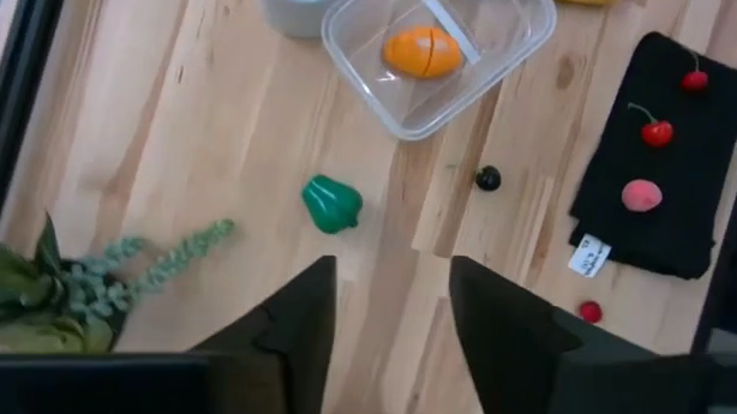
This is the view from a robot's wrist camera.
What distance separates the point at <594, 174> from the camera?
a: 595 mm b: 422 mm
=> b
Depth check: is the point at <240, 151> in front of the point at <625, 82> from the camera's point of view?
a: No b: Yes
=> b
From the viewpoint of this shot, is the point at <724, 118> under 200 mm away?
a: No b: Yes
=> a
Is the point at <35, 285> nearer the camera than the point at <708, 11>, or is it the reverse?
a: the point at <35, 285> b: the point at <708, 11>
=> a
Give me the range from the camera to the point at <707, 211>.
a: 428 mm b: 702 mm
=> a
